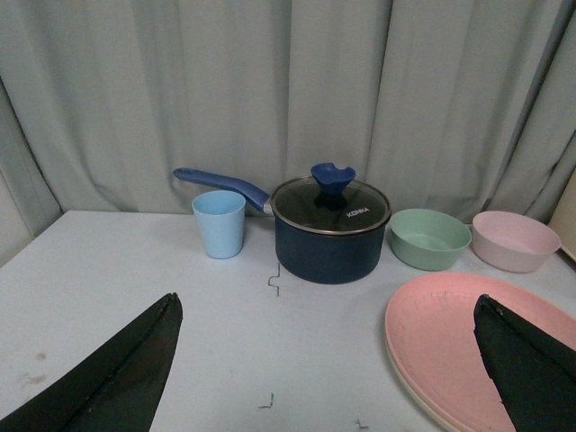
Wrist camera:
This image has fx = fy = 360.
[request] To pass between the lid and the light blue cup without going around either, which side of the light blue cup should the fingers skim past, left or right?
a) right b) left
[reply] a) right
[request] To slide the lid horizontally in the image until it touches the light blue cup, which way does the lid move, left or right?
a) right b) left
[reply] b) left
